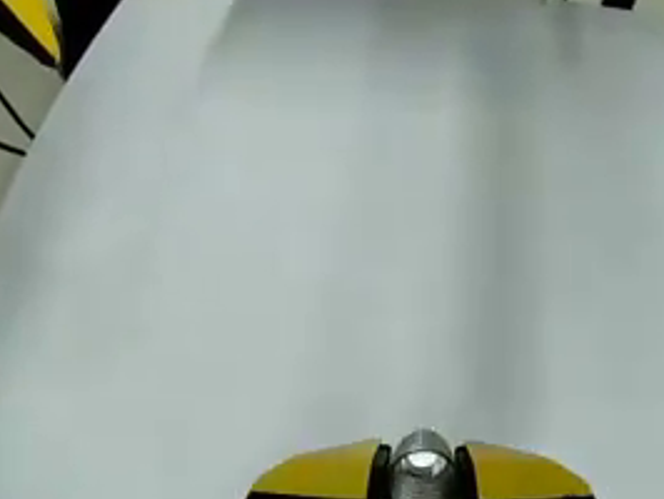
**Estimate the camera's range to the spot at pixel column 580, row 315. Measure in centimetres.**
~21.5 cm

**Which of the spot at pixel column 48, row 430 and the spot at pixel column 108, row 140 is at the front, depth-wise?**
the spot at pixel column 48, row 430

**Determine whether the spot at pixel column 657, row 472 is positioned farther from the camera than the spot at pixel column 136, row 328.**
no

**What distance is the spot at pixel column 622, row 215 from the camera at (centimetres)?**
~23.7 cm

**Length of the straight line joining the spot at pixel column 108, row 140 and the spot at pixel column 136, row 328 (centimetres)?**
~12.5 cm

